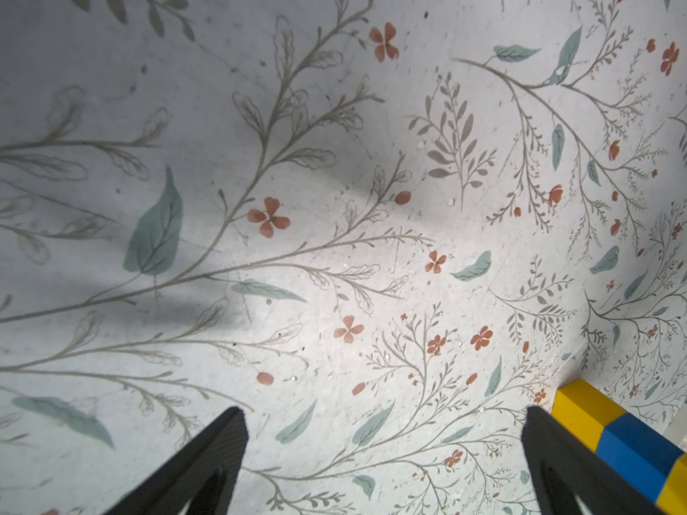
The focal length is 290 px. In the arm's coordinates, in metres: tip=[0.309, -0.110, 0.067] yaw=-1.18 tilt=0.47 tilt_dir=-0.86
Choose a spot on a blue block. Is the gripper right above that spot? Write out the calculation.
Blue block: pixel (636, 449)
Where the gripper would land: (334, 336)
Gap right in the picture ≈ 0.190 m
Gap up in the picture ≈ -0.102 m
Picture right, in the arm's axes = (cos(yaw), sin(yaw)) = (cos(-1.18), sin(-1.18)) = (0.381, -0.925)
Picture up, in the arm's axes = (-sin(yaw), cos(yaw)) = (0.925, 0.381)
Move = gap right × picture right + gap up × picture up = 0.190 × (0.381, -0.925) + (-0.102) × (0.925, 0.381) = (-0.022, -0.215) m
Goal = tip + move = (0.309, -0.110) + (-0.022, -0.215) = (0.287, -0.325) m
Distance to move = √((-0.022)² + (-0.215)²) = 0.216 m
Lined up (within 0.02 m)? 0.216 ≥ 0.02, so no
